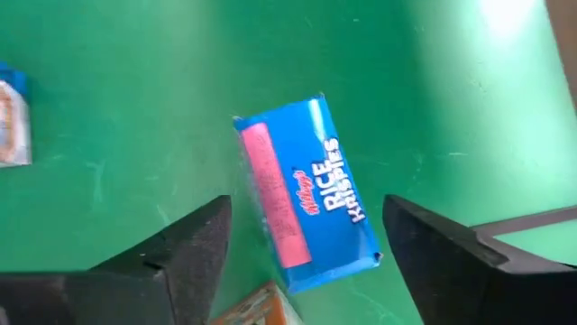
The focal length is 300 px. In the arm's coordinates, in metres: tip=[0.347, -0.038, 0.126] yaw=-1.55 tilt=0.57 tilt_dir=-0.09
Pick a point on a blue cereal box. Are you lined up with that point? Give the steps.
Blue cereal box: pixel (315, 215)
Where the gripper would land: (315, 211)
Gap right in the picture ≈ 0.000 m
Gap up in the picture ≈ -0.001 m
Picture right, in the arm's axes = (cos(yaw), sin(yaw)) = (cos(-1.55), sin(-1.55)) = (0.021, -1.000)
Picture up, in the arm's axes = (-sin(yaw), cos(yaw)) = (1.000, 0.021)
Move = gap right × picture right + gap up × picture up = 0.000 × (0.021, -1.000) + (-0.001) × (1.000, 0.021) = (-0.001, 0.000) m
New position = tip + move = (0.347, -0.038) + (-0.001, 0.000) = (0.346, -0.038) m
Distance to move = √((-0.001)² + 0.000²) = 0.001 m
Lined up (within 0.02 m)? 0.001 < 0.02, so yes
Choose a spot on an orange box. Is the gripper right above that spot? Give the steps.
Orange box: pixel (265, 310)
Where the gripper would land: (315, 211)
Gap right in the picture ≈ -0.018 m
Gap up in the picture ≈ -0.053 m
Picture right, in the arm's axes = (cos(yaw), sin(yaw)) = (cos(-1.55), sin(-1.55)) = (0.021, -1.000)
Picture up, in the arm's axes = (-sin(yaw), cos(yaw)) = (1.000, 0.021)
Move = gap right × picture right + gap up × picture up = -0.018 × (0.021, -1.000) + (-0.053) × (1.000, 0.021) = (-0.053, 0.017) m
New position = tip + move = (0.347, -0.038) + (-0.053, 0.017) = (0.294, -0.021) m
Distance to move = √((-0.053)² + 0.017²) = 0.056 m
Lined up (within 0.02 m)? 0.056 ≥ 0.02, so no
